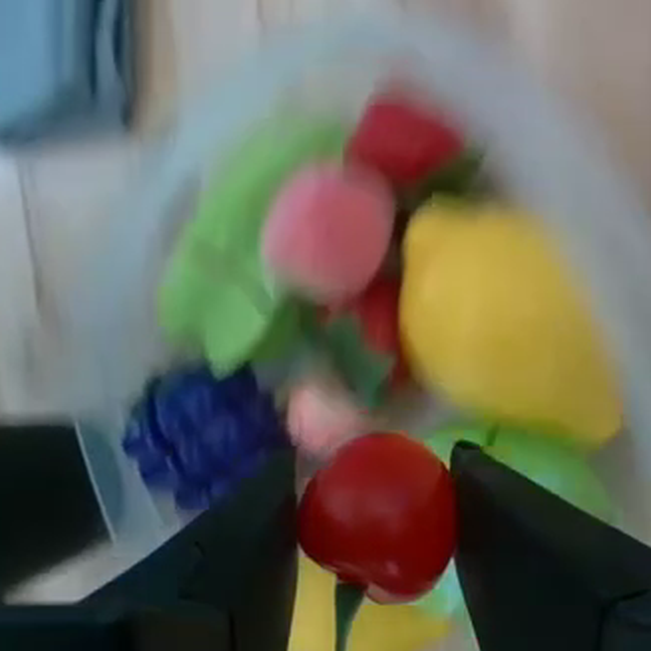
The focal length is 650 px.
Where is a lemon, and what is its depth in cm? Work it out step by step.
Location: (500, 337)
Endpoints: (505, 423), (522, 212)
Span in the image = √((522 - 505)² + (423 - 212)²) = 212 px
Real span ≈ 4.5 cm
Depth = focal length · real span / span in the image = 650 · 4.5 / 212 = 13.8 cm
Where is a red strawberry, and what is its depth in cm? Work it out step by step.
Location: (405, 142)
Endpoints: (361, 118), (445, 167)
Span in the image = √((445 - 361)² + (167 - 118)²) = 97 px
Real span ≈ 2.5 cm
Depth = focal length · real span / span in the image = 650 · 2.5 / 97 = 16.8 cm
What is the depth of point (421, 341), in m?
0.144
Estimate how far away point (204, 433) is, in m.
0.204
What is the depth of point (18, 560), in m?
0.249
